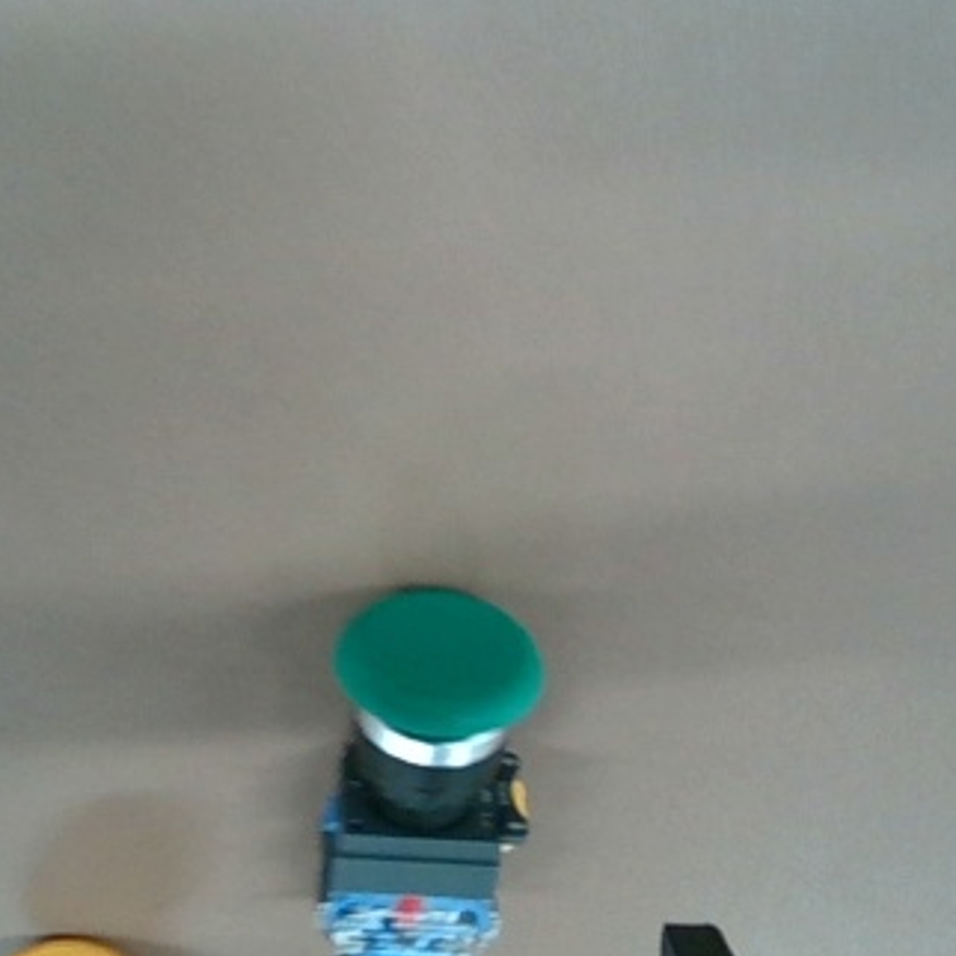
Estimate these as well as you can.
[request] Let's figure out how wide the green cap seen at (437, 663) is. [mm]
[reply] 38 mm
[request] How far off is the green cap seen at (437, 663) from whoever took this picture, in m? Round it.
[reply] 0.21 m
